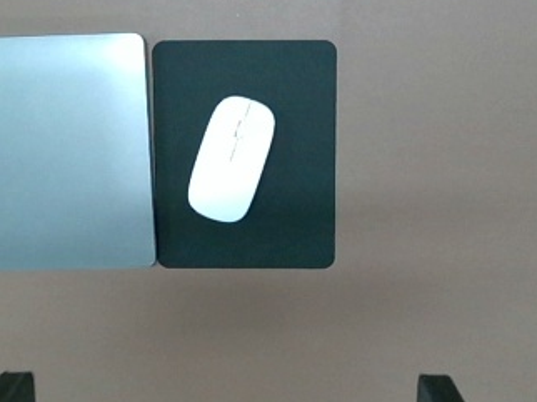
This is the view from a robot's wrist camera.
In reality, the mouse is 5.9 centimetres wide.
Based on the photo, the length of the mouse is estimated at 11.3 centimetres.
